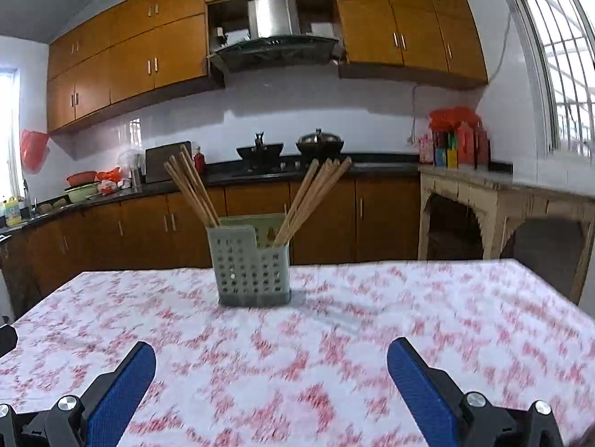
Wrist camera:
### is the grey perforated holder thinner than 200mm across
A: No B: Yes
B: Yes

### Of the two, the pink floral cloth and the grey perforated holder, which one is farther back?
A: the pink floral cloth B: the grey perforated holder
B: the grey perforated holder

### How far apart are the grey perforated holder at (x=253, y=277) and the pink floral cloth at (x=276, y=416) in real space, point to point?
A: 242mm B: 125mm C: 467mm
A: 242mm

